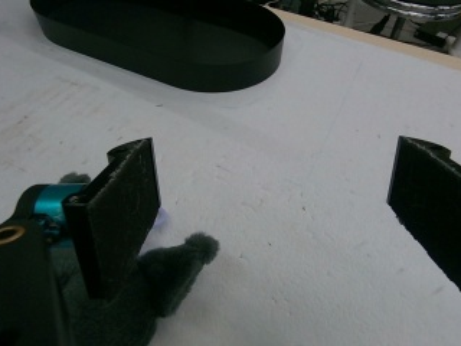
Which is nearer to the camera, would you say: the surface at <336, 137> or the grey plush toy @ <153, 288>?
Answer:
grey plush toy @ <153, 288>
Estimate how far from the lens the surface at <159, 257> is. [meters] Number only.
Answer:
0.152
How far away does the surface at <131, 293> sit from the point where this was shot? [meters] Number only.
Answer:
0.138
Estimate the distance that separates the grey plush toy @ <153, 288> and the surface at <362, 20>. [meters] Number only.
Answer:
2.126
